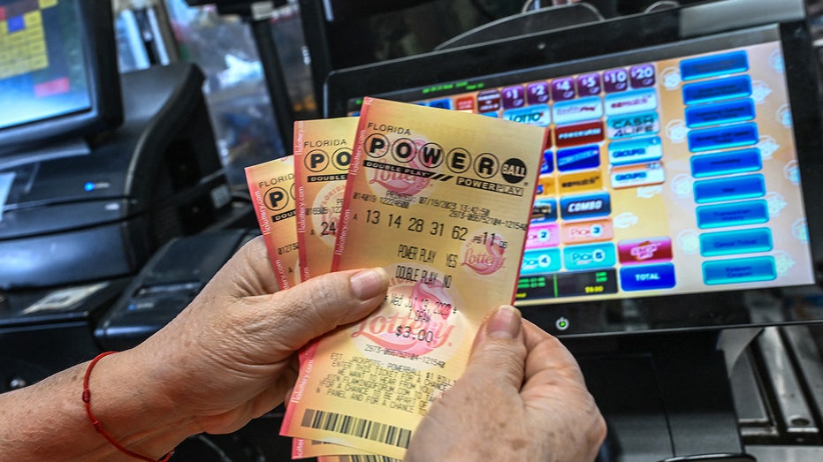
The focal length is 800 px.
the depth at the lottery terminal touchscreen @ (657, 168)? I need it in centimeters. That's 53.9 cm.
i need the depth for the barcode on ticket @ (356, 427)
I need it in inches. The barcode on ticket @ (356, 427) sits about 15.2 in away.
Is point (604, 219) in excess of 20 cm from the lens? Yes.
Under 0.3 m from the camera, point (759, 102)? No.
